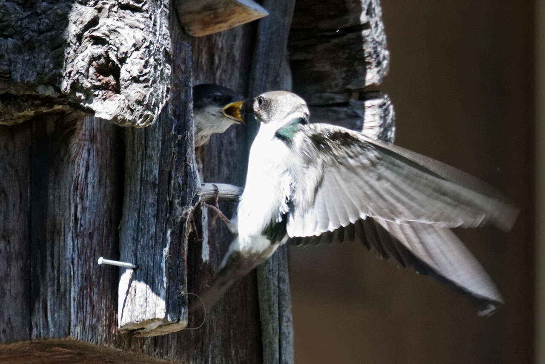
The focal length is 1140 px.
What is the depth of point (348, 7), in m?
0.59
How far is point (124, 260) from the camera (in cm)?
47.0
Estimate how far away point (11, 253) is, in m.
0.45
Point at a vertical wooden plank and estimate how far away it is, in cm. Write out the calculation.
Location: (159, 212)
Opposite edges: (146, 333), (177, 44)
Span in pixels = √((177 - 146)² + (333 - 44)²) = 291 px
Actual span ≈ 12.0 cm
Distance = focal length × actual span / span in pixels = 1140 × 12.0 / 291 = 47.0 cm
